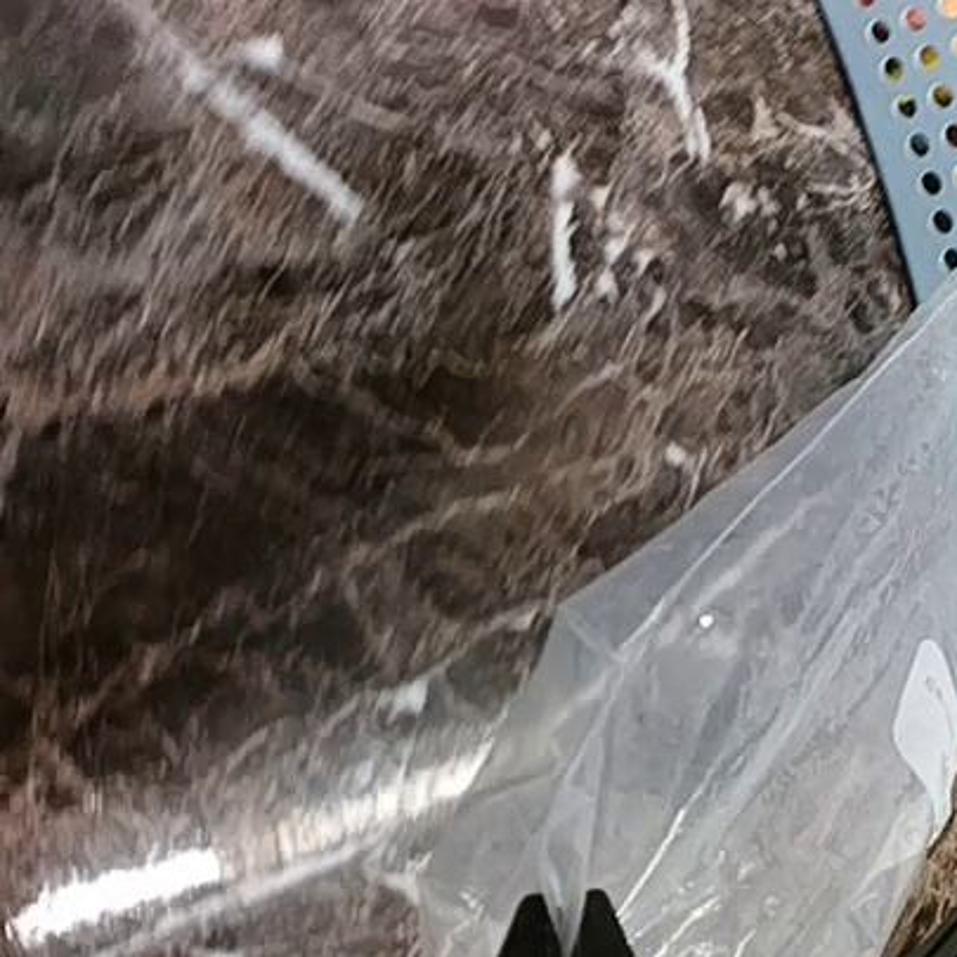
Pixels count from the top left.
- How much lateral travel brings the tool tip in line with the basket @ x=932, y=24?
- 0.130 m to the right.
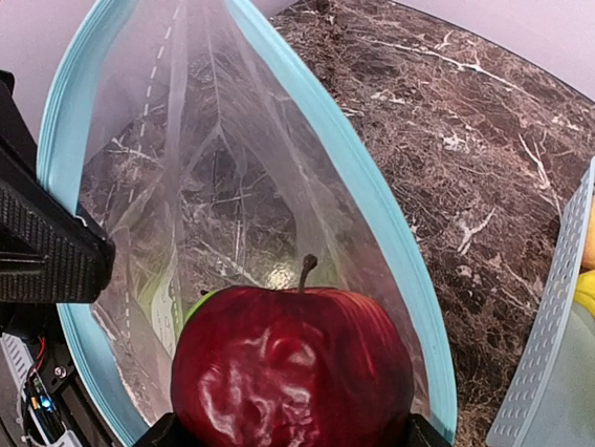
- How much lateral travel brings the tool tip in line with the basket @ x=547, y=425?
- 0.231 m to the right.
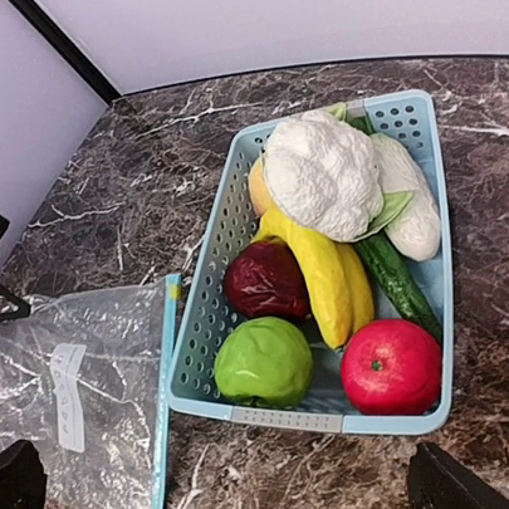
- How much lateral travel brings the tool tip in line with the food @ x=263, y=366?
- 0.027 m to the right.
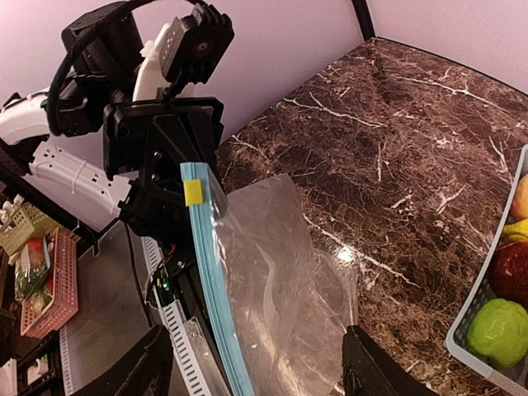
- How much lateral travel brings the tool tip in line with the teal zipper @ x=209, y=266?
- 0.028 m to the left.
